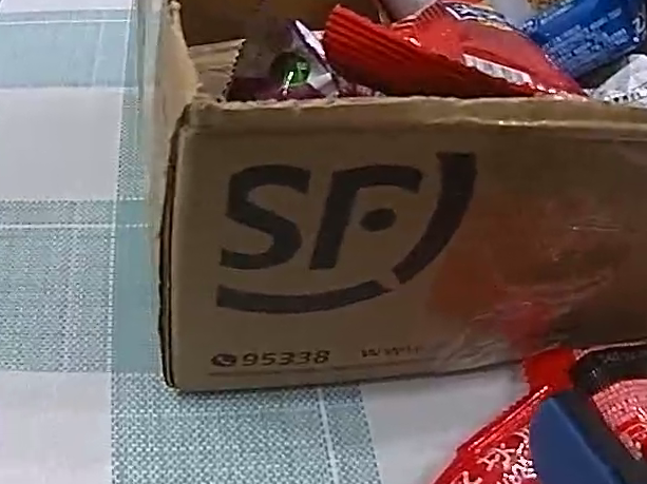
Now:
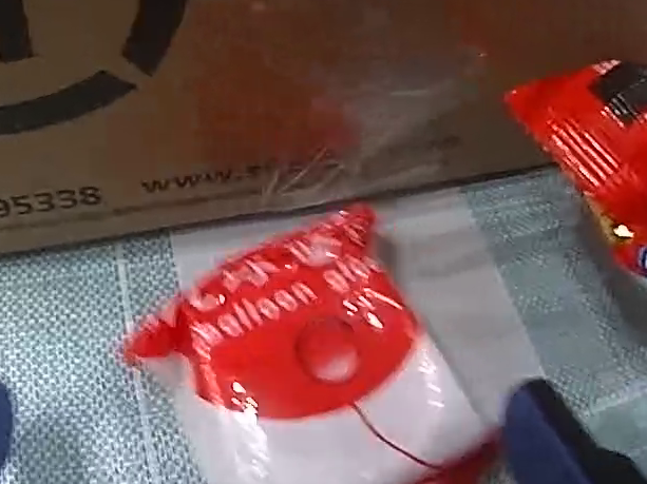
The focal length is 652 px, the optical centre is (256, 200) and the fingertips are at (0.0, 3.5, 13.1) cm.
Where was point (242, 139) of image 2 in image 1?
[440, 326]
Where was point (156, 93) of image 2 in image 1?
[400, 295]
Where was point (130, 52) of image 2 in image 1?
[398, 269]
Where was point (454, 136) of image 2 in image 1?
[572, 326]
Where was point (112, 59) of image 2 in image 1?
[384, 273]
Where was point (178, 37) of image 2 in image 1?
[433, 262]
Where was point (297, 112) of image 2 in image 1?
[482, 310]
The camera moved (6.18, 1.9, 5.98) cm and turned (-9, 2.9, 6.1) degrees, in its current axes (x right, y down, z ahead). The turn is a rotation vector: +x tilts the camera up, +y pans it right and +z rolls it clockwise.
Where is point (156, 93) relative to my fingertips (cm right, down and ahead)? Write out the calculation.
Same point in image 1: (400, 295)
Lens distortion: small
With the camera's turn undone = (400, 295) rotated by (9, -2.9, -6.1) degrees = (368, 178)
Parallax in x = 368 - 156 = 212 px
Pixels from centre = 368 - 256 = 112 px
Depth = (focal length · move right - pixels from centre · move ahead) / parallax = (652 · 6.18 - 112 · 5.98) / 212 = (4029.36 - 669.76) / 212 = 3359.6 / 212 = 15.8 cm
Right of the camera = (x - centre x) · depth / focal length = (156 - 256) · 15.8 / 652 = -2.4 cm
Down from the camera = (y - centre y) · depth / focal length = (93 - 200) · 15.8 / 652 = -2.6 cm
Offset = (right, down, depth) - fingertips = (-2.4, -2.6, 15.8) - (0.0, 3.5, 13.1) = (-2.4, -6.1, 2.7) cm
Between the fingers? no
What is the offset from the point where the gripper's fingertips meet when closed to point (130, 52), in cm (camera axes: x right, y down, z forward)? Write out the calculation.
Same point in image 1: (398, 269)
Lens distortion: small
With the camera's turn undone = (398, 269) rotated by (9, -2.9, -6.1) degrees = (364, 153)
Parallax in x = 364 - 130 = 234 px
Pixels from centre = 364 - 256 = 108 px
Depth = (focal length · move right - pixels from centre · move ahead) / parallax = (652 · 6.18 - 108 · 5.98) / 234 = (4029.36 - 645.84) / 234 = 3383.52 / 234 = 14.5 cm
Right of the camera ≈ -2.9 cm
Down from the camera ≈ -3.4 cm
Offset = (right, down, depth) - fingertips = (-2.9, -3.4, 14.5) - (0.0, 3.5, 13.1) = (-2.9, -6.9, 1.4) cm
Between the fingers? no
